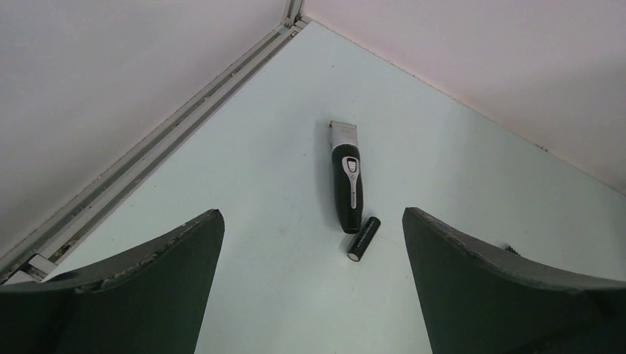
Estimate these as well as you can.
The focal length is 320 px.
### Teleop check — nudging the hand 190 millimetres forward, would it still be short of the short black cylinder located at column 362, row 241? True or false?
false

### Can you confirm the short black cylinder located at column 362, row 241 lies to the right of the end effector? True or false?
true

